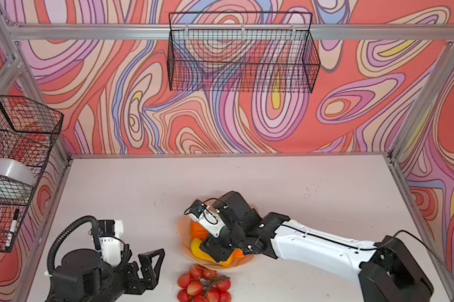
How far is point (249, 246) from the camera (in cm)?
67.2
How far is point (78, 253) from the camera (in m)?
0.540
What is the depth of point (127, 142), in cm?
123.5
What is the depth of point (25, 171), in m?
0.759
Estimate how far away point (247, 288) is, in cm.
92.8
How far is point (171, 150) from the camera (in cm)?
126.2
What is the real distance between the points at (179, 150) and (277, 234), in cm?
72.2
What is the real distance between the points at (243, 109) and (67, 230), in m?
0.793
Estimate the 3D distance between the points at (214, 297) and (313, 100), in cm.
70.1
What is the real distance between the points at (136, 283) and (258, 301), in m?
0.396
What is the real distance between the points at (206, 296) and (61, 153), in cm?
75.9
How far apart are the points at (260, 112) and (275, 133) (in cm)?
10.3
